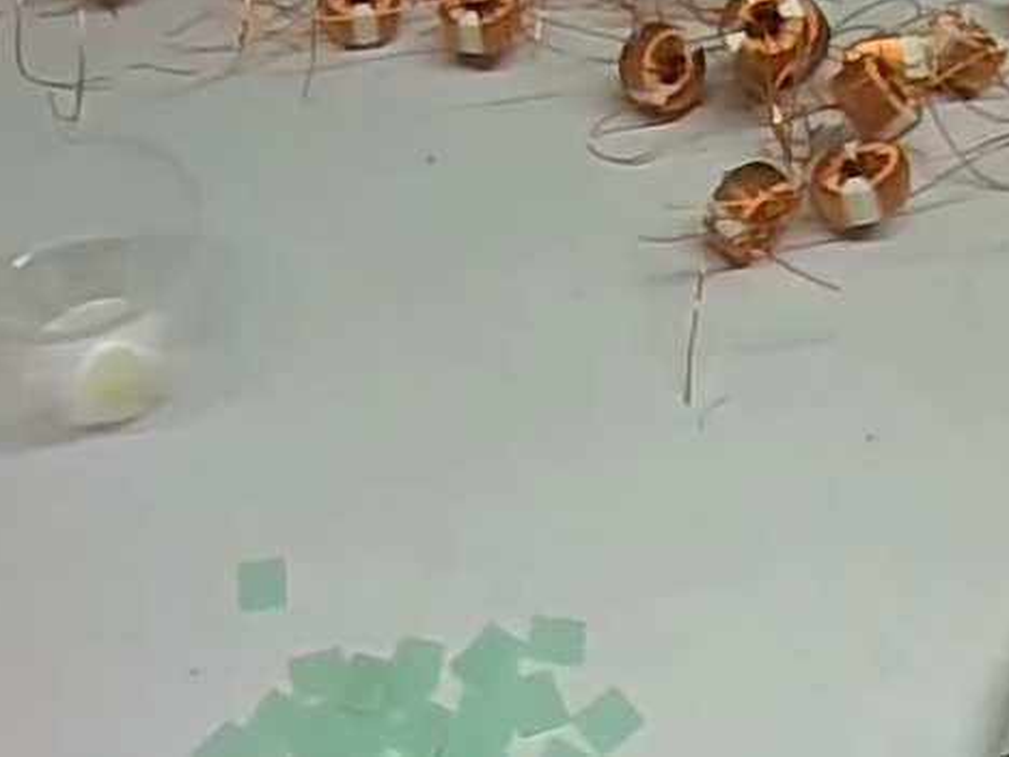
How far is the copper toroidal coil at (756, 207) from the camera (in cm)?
33.0
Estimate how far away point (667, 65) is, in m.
0.364
